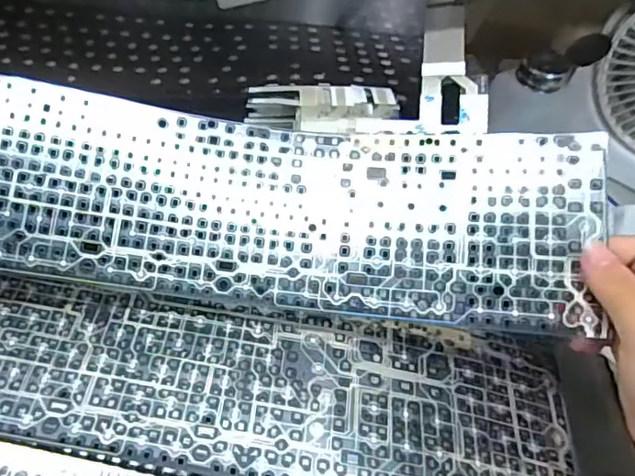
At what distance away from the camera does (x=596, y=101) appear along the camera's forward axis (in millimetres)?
536

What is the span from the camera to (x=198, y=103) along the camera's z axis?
42.7 centimetres

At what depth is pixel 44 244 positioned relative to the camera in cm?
31.6

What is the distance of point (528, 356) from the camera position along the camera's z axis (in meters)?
0.384

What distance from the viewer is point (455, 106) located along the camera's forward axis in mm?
365

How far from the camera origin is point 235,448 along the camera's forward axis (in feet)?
0.964

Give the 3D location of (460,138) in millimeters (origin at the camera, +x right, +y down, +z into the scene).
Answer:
(89, -64, 359)

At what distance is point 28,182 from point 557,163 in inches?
12.75

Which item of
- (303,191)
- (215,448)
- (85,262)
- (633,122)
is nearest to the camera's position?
(215,448)

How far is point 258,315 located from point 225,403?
0.207 feet

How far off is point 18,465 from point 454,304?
0.863ft

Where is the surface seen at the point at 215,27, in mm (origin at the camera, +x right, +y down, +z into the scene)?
(-101, -203, 513)

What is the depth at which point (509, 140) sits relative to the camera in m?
0.354

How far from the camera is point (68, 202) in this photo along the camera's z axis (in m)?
0.323

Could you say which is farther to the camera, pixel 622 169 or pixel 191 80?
pixel 622 169

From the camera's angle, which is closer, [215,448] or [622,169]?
[215,448]

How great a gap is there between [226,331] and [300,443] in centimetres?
8.3

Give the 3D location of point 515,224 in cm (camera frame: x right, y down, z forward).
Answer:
(11.7, -0.8, 34.3)

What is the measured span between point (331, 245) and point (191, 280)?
0.092 meters

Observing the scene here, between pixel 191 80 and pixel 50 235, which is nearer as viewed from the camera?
pixel 50 235

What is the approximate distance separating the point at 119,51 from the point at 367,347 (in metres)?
0.336

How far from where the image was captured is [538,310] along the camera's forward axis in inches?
12.95

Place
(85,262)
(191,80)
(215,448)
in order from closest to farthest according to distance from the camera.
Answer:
(215,448), (85,262), (191,80)
